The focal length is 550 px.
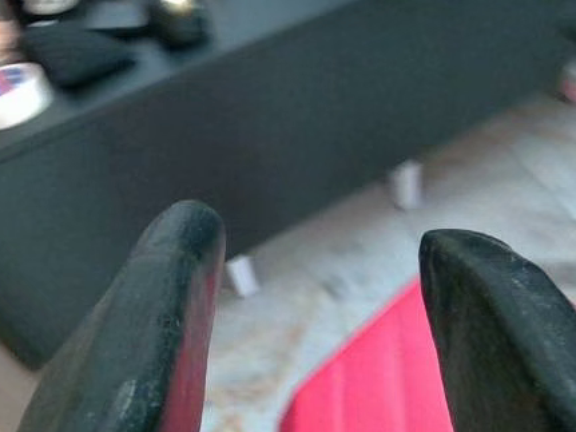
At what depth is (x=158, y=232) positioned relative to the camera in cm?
8.6

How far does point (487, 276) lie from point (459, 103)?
94.7 cm

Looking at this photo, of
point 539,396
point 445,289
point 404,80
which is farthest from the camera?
point 404,80

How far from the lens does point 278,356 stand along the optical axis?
1.00 metres

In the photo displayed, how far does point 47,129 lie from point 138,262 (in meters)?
0.60

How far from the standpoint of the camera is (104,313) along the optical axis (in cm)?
6.5

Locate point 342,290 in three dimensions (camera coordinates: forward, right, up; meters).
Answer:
(1.090, 0.108, -0.149)

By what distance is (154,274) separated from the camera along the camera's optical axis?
7.0cm

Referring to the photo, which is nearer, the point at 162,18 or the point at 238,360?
the point at 162,18

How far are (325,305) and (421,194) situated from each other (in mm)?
369

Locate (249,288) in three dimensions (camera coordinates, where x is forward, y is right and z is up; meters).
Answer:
(1.106, -0.080, -0.146)

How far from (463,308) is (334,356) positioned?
0.43 meters

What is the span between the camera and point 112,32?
0.74 meters

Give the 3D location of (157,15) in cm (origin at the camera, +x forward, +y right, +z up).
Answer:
(69.7, -17.1, 26.0)

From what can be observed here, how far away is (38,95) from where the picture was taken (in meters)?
0.64

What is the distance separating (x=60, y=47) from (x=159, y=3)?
14.3 cm

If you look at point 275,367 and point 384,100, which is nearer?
point 384,100

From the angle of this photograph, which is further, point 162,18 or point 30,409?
point 162,18

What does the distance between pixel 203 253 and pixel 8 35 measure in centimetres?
80.3

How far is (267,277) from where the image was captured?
1.15 m

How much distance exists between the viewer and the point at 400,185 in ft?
3.85

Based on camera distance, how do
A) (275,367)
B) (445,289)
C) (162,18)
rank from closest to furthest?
1. (445,289)
2. (162,18)
3. (275,367)

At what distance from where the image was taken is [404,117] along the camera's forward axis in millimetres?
906
